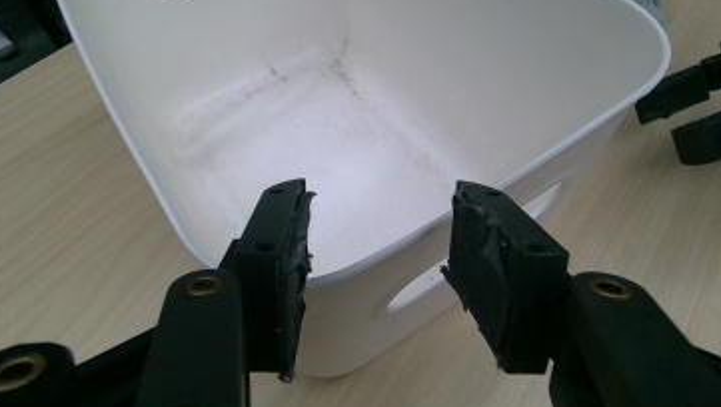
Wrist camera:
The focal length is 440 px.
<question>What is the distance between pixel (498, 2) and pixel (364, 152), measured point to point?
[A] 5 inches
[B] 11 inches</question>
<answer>A</answer>
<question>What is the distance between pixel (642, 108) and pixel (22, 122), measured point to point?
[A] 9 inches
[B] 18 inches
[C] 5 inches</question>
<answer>B</answer>
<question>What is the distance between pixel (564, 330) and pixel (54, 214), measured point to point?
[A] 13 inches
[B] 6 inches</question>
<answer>A</answer>
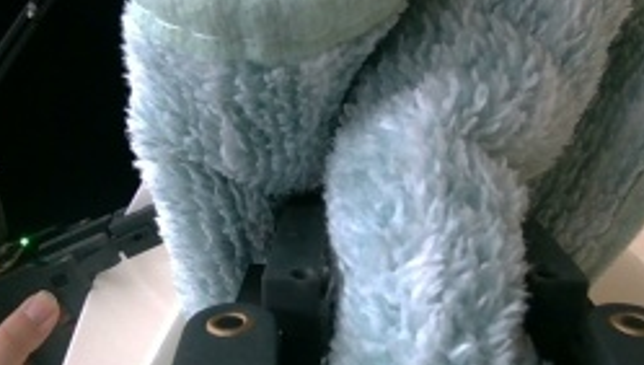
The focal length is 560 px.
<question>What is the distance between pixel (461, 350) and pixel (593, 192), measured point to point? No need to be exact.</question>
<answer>2 inches</answer>
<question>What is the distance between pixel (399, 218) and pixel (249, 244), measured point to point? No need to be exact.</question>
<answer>1 inch</answer>
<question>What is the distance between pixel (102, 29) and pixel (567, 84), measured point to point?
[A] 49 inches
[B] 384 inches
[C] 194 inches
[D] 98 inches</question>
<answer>A</answer>
